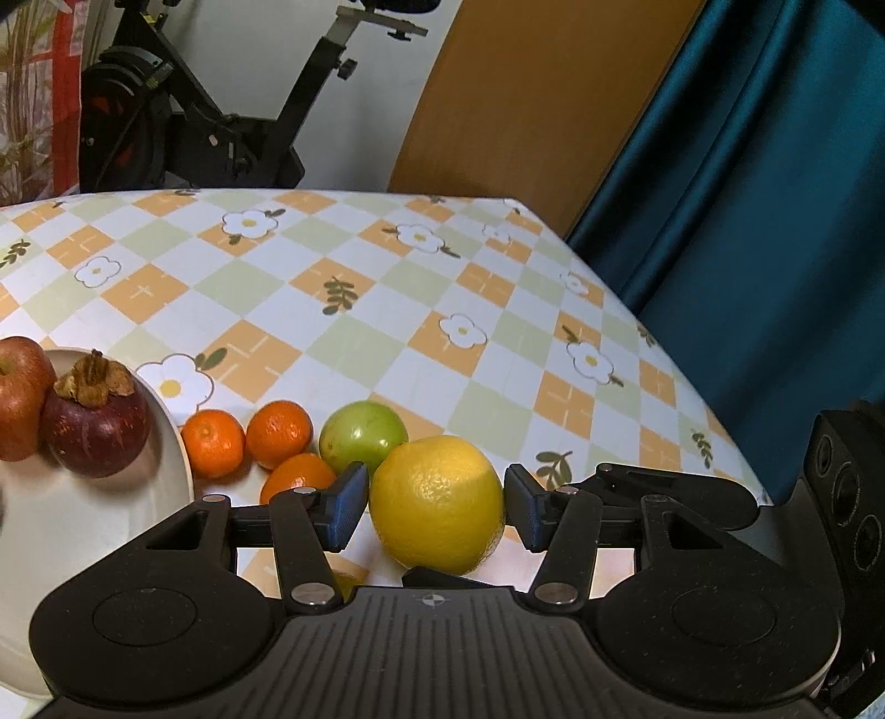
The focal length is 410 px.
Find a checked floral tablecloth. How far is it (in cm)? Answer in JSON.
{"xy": [388, 310], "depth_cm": 33.4}
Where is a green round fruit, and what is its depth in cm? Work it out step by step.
Location: (363, 434)
Edge pixels: (328, 464), (391, 408)
Apparent size = √((391 − 328)² + (464 − 408)²) = 84 px
Physical size ≈ 4.5 cm
Depth = focal length × physical size / apparent size = 410 × 4.5 / 84 = 22.0 cm
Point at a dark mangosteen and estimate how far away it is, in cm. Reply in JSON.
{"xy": [97, 421], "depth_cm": 13.7}
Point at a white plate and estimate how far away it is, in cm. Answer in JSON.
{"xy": [172, 443], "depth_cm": 17.6}
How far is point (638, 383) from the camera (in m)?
0.399
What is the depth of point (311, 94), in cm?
74.1
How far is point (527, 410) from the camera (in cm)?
31.5
